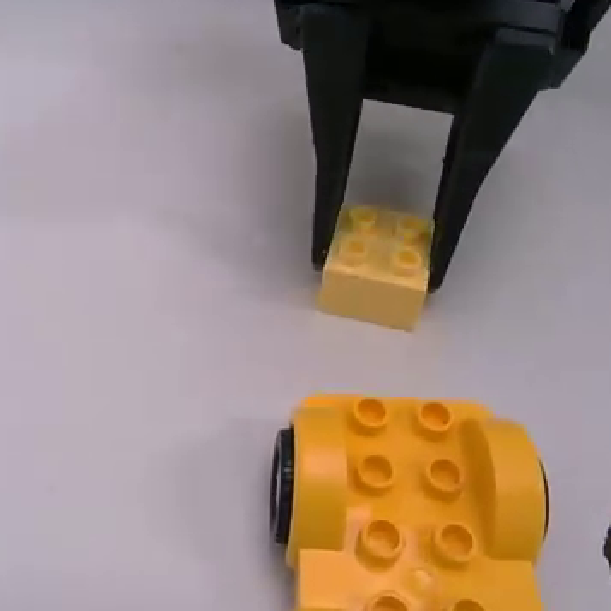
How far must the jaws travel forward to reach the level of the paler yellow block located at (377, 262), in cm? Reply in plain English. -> The fingertips would draw level with the paler yellow block located at (377, 262) after a forward move of 12.5 centimetres.
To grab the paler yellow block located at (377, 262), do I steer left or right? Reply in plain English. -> Measured against the claw, the paler yellow block located at (377, 262) lies right.
